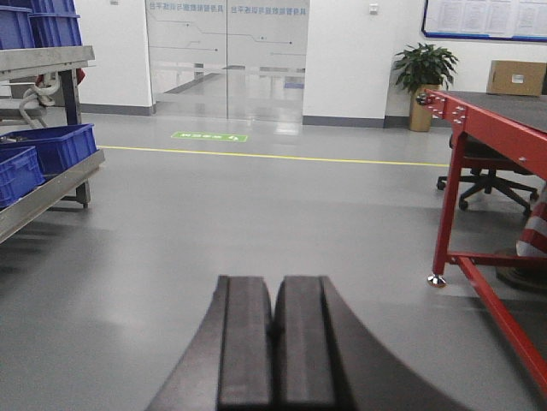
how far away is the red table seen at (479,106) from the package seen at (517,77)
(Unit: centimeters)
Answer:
54.4
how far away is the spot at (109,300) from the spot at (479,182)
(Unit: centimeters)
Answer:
234.4
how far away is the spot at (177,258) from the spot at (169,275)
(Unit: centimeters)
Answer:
14.8
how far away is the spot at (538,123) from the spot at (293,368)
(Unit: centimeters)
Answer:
157.9
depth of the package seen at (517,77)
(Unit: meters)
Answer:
2.032
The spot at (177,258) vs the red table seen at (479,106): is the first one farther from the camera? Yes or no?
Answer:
yes
